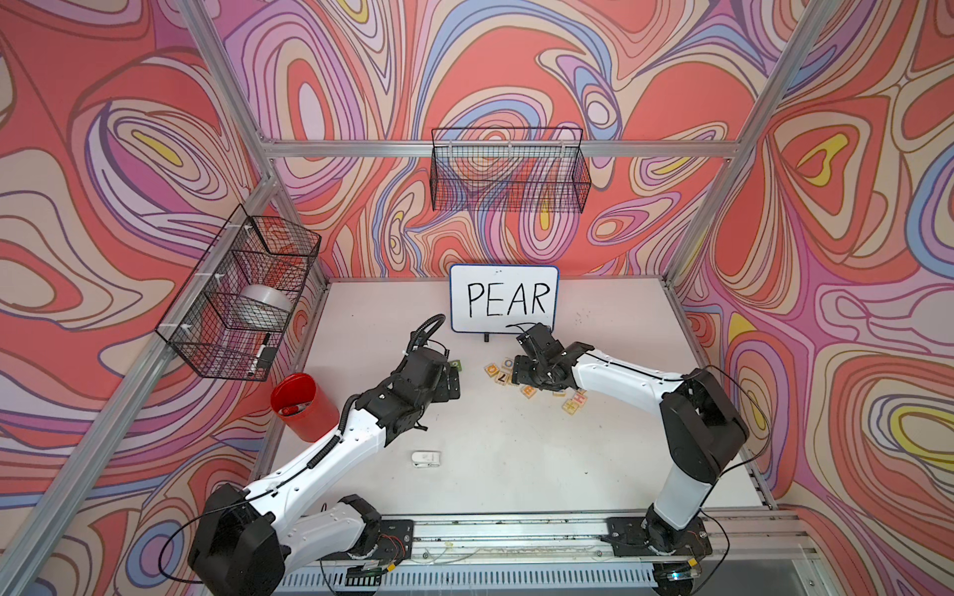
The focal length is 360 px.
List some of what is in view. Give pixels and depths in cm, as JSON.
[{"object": "red plastic cup", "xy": [296, 398], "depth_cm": 80.4}, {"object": "white tape roll in basket", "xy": [273, 307], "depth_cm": 71.3}]
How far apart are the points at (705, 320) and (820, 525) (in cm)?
54.3
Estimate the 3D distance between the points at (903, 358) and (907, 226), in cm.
20.6
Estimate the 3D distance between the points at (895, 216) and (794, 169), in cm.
24.1
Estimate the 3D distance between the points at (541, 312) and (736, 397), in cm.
55.5
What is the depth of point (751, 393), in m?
0.901
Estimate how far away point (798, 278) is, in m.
0.758
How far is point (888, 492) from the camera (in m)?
0.597
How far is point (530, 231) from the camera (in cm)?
113.4
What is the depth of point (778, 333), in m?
0.812
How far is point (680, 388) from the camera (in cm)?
50.8
